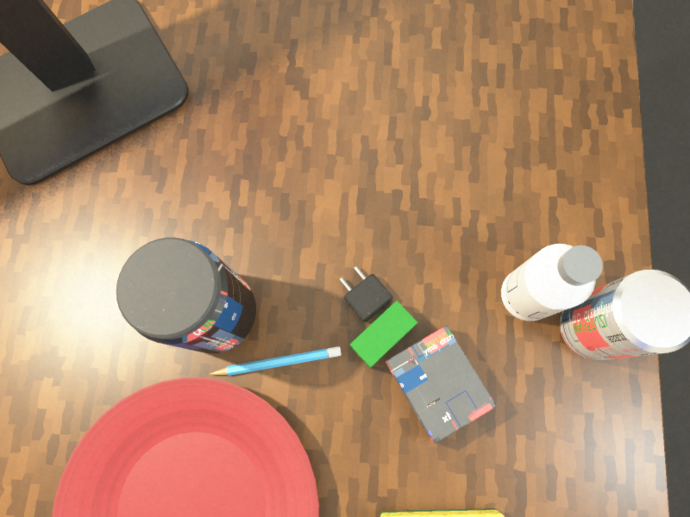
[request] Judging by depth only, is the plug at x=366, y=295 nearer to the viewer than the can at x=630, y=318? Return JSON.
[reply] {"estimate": false}
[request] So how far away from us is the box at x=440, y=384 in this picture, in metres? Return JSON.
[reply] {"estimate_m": 0.489}
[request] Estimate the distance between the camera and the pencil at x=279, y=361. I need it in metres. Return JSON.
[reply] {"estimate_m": 0.517}
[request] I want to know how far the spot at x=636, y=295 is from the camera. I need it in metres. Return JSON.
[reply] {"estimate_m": 0.408}
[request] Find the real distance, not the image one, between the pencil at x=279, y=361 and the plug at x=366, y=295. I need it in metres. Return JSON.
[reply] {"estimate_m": 0.108}
